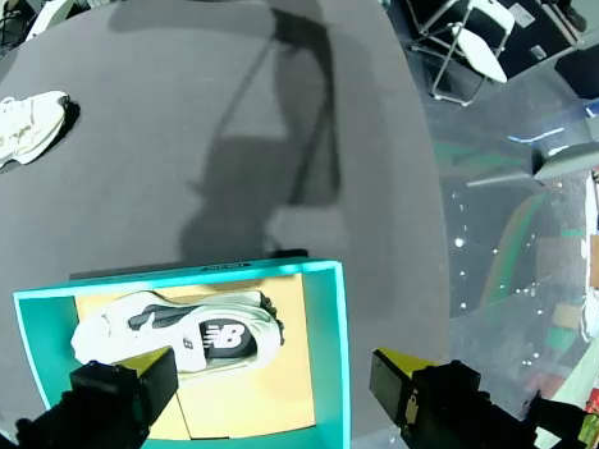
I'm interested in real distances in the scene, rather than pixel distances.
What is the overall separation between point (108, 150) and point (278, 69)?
0.306 m

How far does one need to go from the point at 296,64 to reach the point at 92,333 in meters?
0.512

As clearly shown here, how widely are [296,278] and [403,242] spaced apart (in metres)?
0.193

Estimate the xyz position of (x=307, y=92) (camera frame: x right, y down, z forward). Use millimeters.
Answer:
(16, -221, 416)

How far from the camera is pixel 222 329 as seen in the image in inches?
11.92

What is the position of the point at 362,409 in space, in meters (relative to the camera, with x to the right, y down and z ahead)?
(0.118, 0.323, 0.388)

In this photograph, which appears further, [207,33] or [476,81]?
[476,81]

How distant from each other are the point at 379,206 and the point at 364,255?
83mm

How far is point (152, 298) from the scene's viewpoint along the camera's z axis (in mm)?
306

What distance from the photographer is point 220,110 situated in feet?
1.251

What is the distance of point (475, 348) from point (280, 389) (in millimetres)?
1714

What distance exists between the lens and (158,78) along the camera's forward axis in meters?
0.362

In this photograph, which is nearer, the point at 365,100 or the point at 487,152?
the point at 365,100

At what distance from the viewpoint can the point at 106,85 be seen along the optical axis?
33.9cm

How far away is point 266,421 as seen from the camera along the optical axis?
13.52 inches

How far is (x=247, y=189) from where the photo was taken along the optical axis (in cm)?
38.0

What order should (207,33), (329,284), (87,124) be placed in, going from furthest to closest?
(207,33) > (87,124) > (329,284)

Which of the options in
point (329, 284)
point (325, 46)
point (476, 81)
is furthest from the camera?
point (476, 81)

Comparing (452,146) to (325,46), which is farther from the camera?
(452,146)

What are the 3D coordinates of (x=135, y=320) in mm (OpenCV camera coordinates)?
(-194, 109, 262)

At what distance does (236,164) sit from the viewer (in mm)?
379

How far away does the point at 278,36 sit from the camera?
41.6 centimetres

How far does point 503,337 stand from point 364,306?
1951 millimetres
